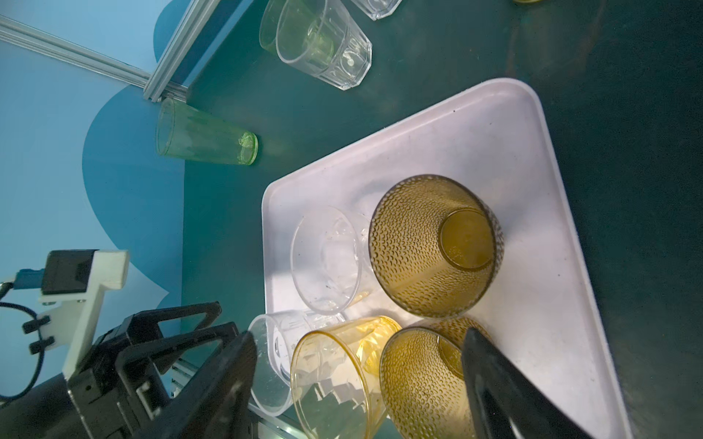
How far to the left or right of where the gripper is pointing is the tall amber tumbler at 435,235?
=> 74 mm right or so.
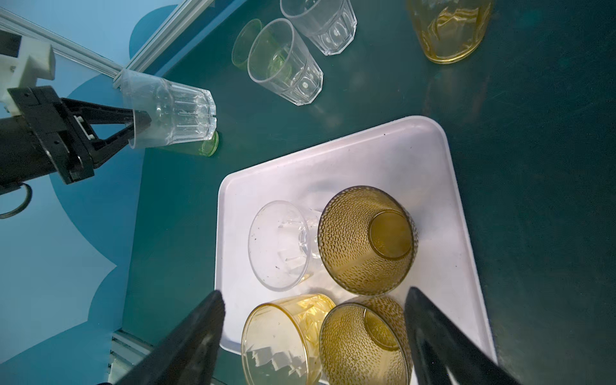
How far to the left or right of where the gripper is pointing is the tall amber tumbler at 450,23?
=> 129 mm right or so.
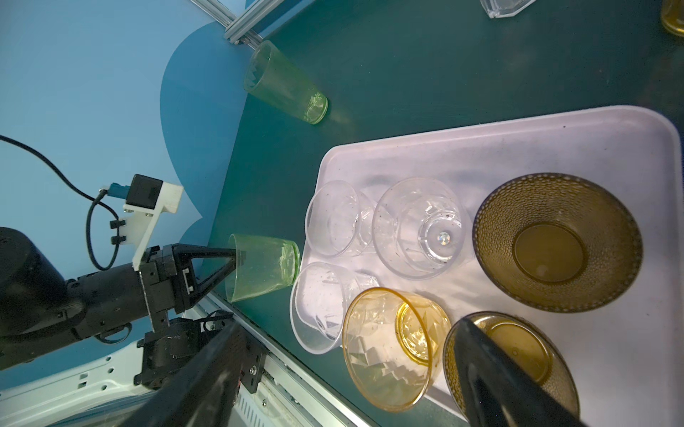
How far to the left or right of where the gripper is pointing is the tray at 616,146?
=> 231 mm right or so.
